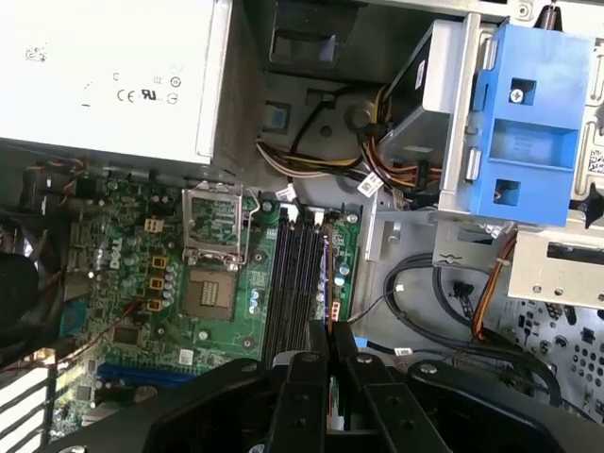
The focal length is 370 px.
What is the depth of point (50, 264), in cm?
25.1
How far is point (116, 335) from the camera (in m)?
0.32
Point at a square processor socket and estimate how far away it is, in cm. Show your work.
Position in the image: (210, 290)
Opposite edges: (186, 292), (234, 297)
Size in pixels = sqrt((234 - 186)**2 + (297 - 292)**2) = 48 px
True size ~ 4.1 cm
Depth = focal length * true size / size in pixels = 370 * 4.1 / 48 = 31.6 cm
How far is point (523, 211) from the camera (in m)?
0.16
